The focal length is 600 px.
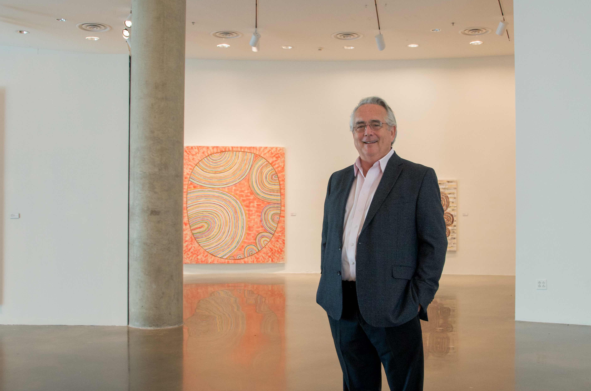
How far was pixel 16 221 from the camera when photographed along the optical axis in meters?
6.86

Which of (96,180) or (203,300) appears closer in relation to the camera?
(96,180)

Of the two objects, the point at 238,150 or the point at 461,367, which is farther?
the point at 238,150

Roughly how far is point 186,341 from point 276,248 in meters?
6.16

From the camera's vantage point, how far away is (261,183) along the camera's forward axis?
40.1 ft

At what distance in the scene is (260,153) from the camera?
12.3 m

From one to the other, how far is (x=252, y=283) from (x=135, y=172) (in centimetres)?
438

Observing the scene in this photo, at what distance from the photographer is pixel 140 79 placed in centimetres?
669

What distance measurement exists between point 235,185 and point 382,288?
9908 mm

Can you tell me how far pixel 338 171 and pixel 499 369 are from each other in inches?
116

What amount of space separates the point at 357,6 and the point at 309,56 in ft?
9.91

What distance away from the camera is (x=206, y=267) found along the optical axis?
1217 cm

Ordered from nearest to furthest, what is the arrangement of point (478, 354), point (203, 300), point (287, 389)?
point (287, 389)
point (478, 354)
point (203, 300)

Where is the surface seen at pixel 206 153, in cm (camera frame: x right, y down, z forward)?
(-181, -86, 1234)

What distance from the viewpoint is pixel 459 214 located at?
11.8 metres

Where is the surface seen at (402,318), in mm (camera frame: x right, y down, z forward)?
(447, 515, 2498)

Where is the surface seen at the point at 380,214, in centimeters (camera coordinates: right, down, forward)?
(37, 8, 259)

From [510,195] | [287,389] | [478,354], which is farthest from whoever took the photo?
[510,195]

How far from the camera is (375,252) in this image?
2.55 metres

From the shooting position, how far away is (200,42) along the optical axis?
11.2 metres

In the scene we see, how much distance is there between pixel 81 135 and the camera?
6929mm

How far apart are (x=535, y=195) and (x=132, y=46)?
494 cm

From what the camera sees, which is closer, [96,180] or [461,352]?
[461,352]
